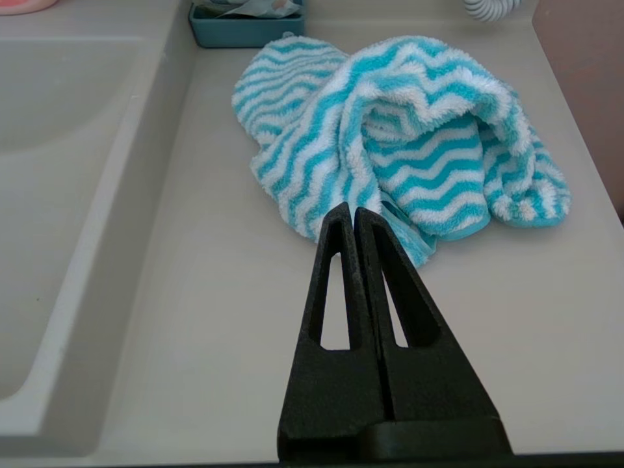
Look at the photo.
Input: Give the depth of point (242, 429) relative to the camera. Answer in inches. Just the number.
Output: 10.0
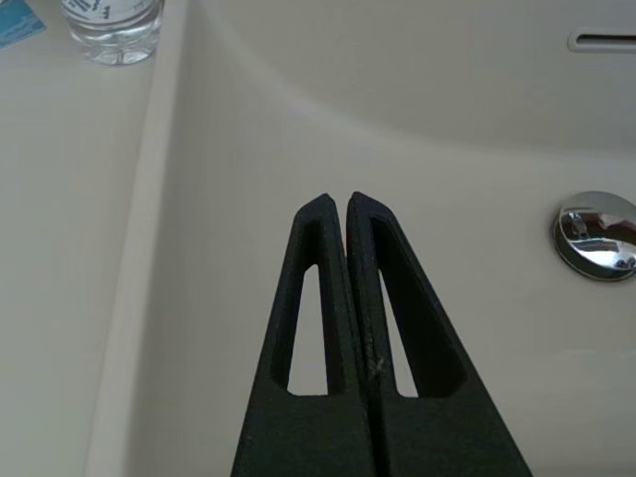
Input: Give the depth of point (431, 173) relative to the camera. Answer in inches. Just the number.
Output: 18.2
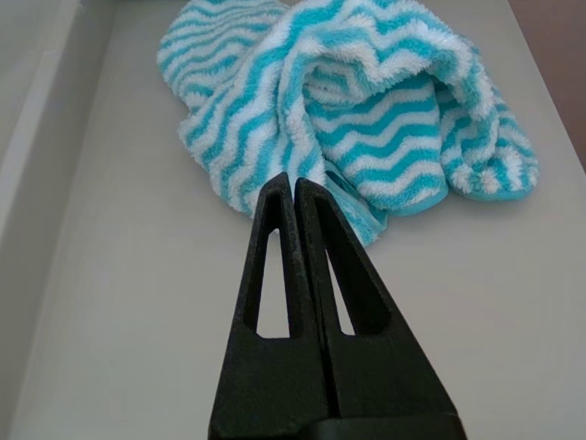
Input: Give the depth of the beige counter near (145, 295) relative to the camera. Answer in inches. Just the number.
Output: 11.2
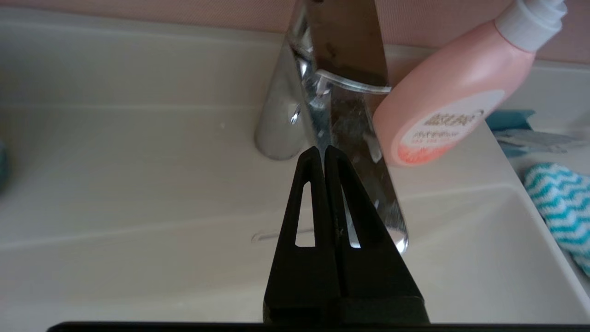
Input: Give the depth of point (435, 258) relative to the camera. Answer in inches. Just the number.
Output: 15.0
